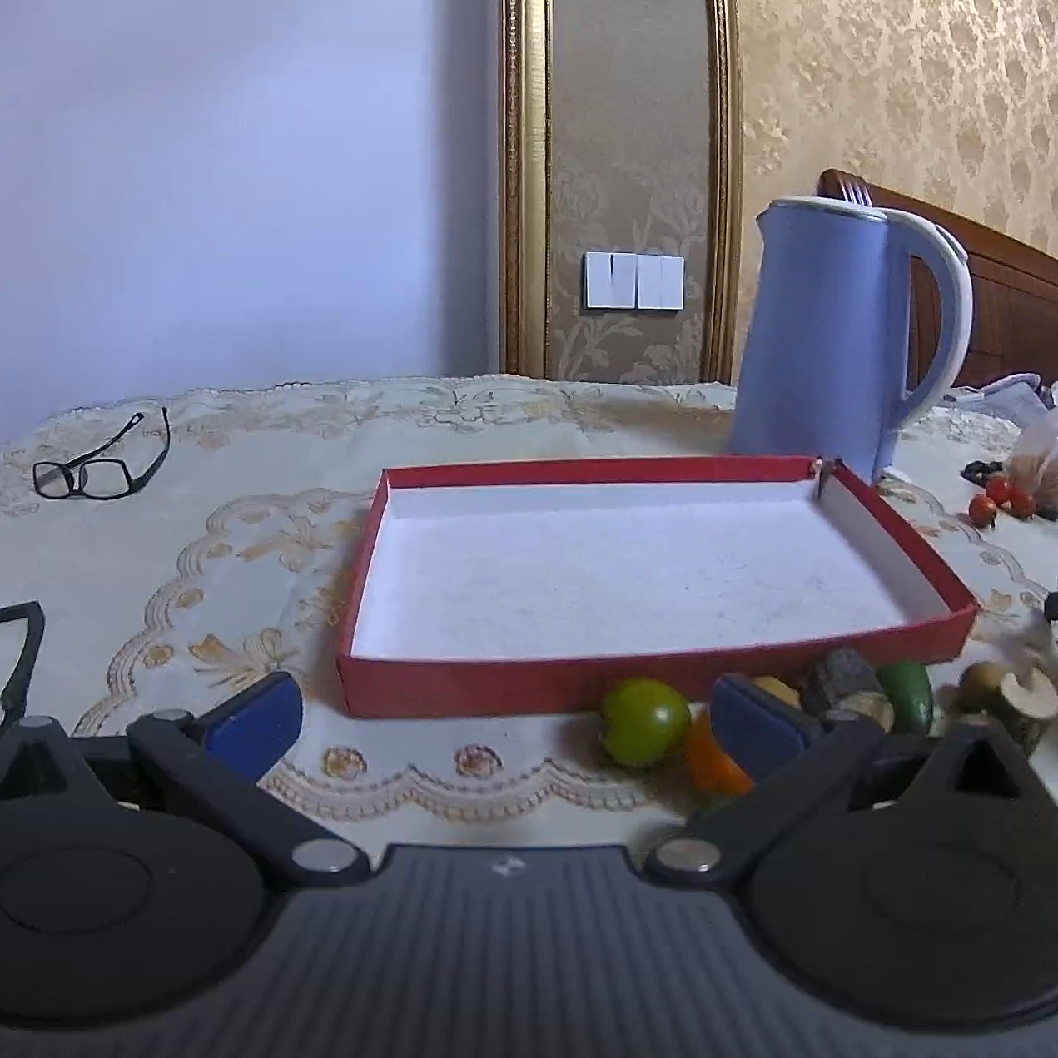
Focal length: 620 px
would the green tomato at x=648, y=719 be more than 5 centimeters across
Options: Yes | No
No
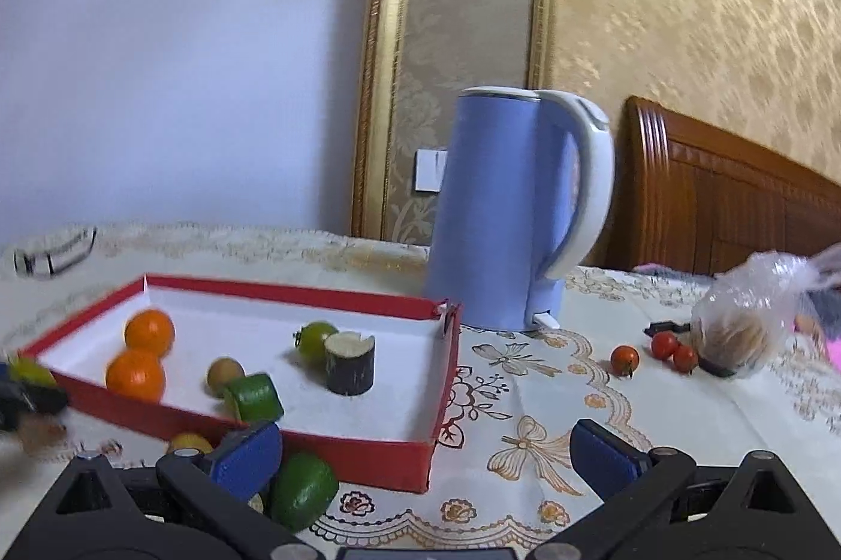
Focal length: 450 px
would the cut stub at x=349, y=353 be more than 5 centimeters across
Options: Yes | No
No
